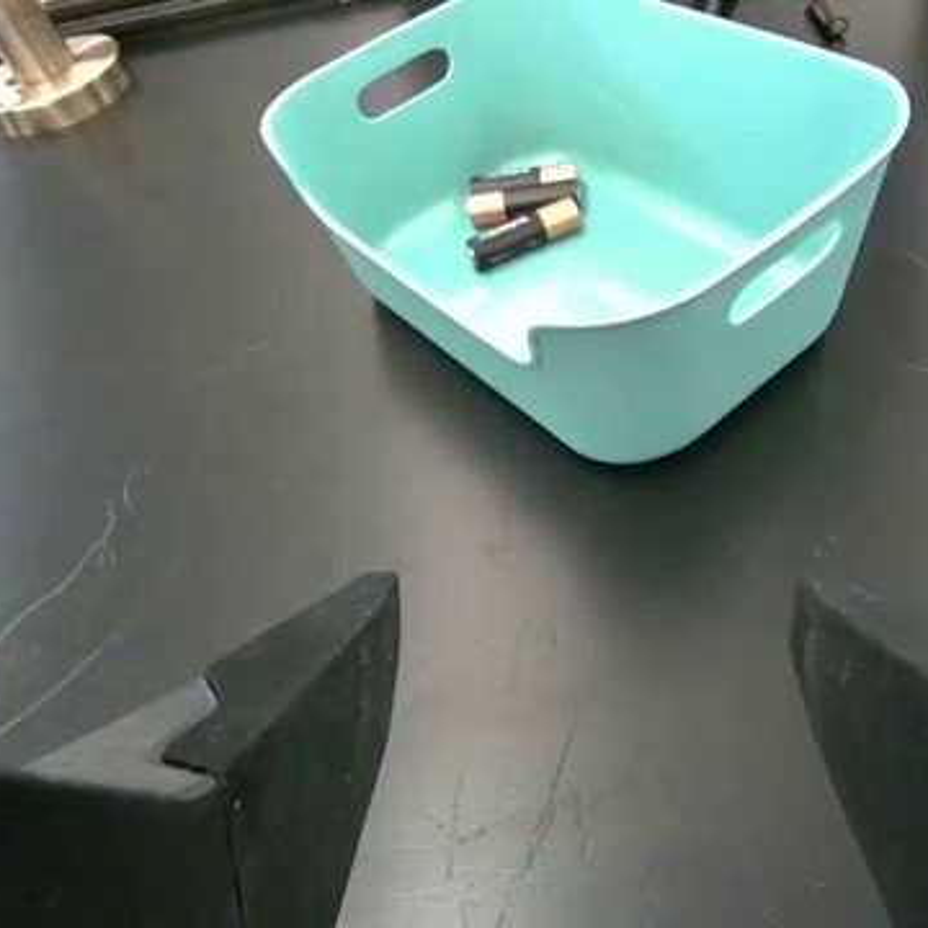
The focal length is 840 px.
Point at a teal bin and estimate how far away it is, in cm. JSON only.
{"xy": [594, 217], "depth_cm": 40.9}
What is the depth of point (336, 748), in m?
0.08
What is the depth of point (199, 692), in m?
0.07
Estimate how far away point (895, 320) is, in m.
0.34
